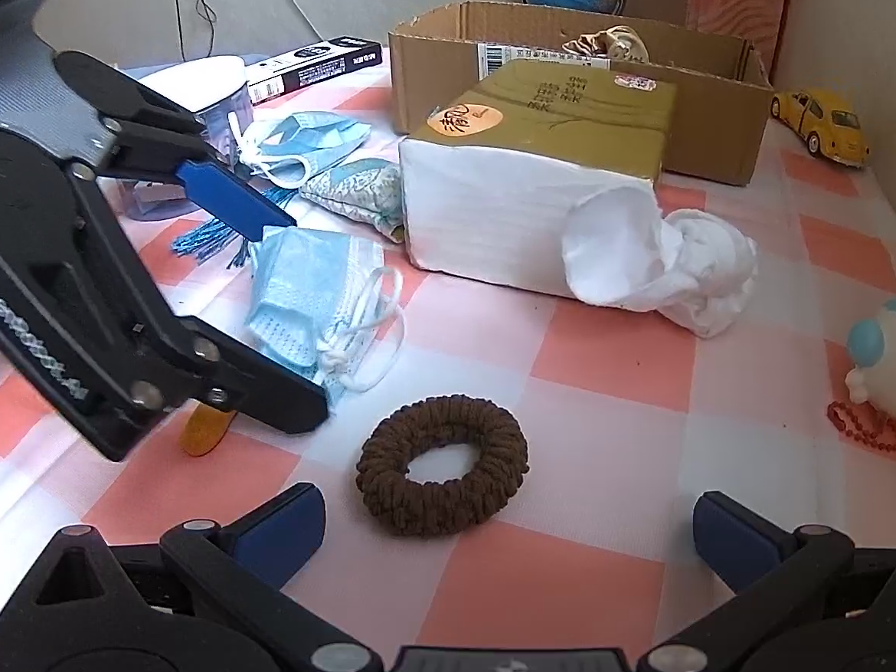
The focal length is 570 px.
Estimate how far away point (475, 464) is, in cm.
15.5
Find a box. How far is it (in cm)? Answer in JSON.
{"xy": [494, 173], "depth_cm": 19.7}
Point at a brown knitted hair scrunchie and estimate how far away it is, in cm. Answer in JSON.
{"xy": [409, 508], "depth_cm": 14.2}
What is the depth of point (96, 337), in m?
0.095
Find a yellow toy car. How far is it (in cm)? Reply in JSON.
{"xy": [818, 114], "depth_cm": 36.1}
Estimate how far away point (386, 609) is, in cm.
13.2
